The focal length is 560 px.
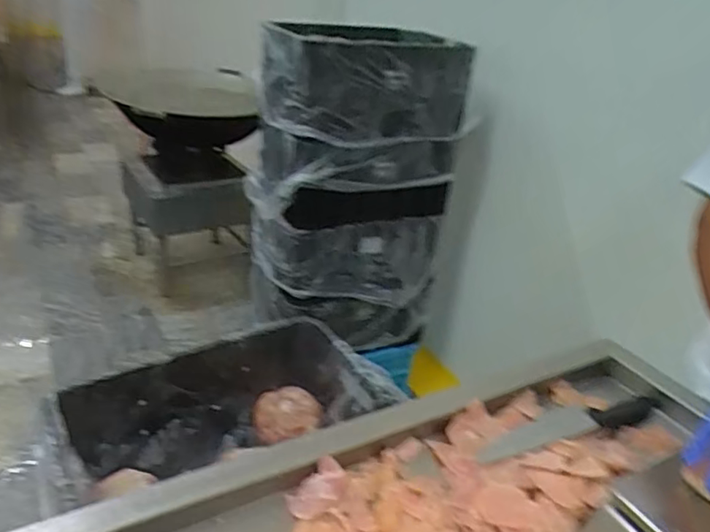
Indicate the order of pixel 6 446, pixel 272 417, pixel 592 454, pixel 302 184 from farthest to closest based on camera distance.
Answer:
pixel 6 446, pixel 302 184, pixel 272 417, pixel 592 454

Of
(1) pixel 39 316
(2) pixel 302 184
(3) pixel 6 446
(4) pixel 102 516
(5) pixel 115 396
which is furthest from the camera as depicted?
(1) pixel 39 316

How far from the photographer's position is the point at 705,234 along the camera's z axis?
31.59 inches

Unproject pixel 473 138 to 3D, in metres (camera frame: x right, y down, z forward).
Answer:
(0.360, -0.386, 1.710)

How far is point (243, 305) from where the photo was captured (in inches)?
99.88

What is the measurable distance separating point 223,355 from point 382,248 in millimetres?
694

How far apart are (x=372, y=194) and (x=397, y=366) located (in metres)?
0.67

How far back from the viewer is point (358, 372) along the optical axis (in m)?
1.00

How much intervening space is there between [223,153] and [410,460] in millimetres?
2163

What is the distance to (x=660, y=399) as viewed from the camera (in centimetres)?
90.4

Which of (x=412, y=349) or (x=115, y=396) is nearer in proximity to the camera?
(x=115, y=396)

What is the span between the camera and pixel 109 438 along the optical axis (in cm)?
99.9

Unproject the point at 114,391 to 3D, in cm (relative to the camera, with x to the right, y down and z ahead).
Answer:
(-40.9, 21.3, 95.7)

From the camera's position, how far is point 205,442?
1.10 meters

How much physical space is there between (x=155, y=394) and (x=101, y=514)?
45.0 centimetres

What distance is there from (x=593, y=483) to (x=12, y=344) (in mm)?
2314

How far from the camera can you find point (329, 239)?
1634 millimetres

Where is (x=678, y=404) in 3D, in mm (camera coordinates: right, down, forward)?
(505, 216, 879)

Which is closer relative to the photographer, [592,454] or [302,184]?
[592,454]

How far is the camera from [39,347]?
2244 mm

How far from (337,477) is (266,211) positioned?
1.13m

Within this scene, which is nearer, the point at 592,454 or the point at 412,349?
the point at 592,454

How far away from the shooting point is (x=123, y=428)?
39.93 inches
